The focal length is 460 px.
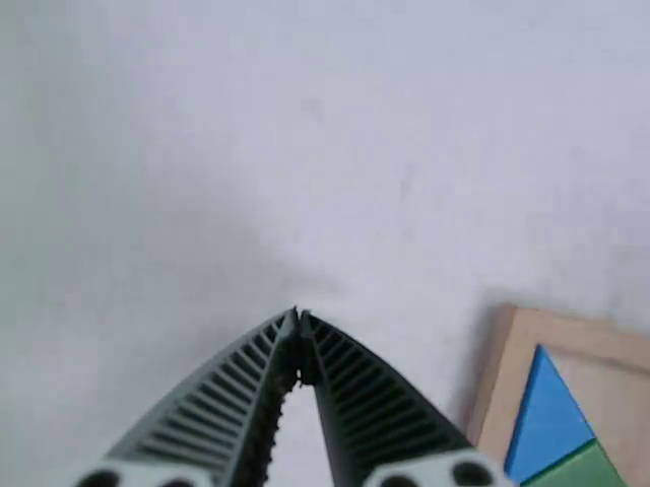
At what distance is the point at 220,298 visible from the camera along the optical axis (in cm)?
13.7

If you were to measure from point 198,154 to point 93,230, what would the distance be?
0.123ft

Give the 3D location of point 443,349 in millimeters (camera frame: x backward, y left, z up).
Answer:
(-140, -39, -34)

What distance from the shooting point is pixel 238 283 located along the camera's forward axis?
137 millimetres

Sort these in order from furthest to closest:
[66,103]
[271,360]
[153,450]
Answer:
[66,103] → [271,360] → [153,450]

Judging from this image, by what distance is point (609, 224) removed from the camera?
0.460 ft

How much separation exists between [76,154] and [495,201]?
4.81 inches

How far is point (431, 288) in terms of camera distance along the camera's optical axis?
0.139 m

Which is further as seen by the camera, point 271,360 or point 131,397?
point 131,397

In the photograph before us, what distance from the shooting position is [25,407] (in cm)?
13.8

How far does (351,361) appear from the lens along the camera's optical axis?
4.24 inches

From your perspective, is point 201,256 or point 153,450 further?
point 201,256

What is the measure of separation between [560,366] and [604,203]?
0.051 meters

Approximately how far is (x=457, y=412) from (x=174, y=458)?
92 mm

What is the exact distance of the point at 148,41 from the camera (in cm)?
13.0

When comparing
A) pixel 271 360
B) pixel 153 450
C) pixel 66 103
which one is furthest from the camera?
pixel 66 103

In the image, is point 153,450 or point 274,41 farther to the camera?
point 274,41

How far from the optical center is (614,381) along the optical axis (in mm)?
141

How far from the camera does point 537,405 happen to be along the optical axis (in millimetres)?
127

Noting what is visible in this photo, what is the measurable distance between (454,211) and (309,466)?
0.088 metres

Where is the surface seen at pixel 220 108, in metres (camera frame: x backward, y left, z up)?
(-0.132, 0.027, 0.037)

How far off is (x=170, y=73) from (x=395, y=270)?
0.086 m

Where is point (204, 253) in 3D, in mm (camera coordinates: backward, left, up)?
(-136, 32, -4)
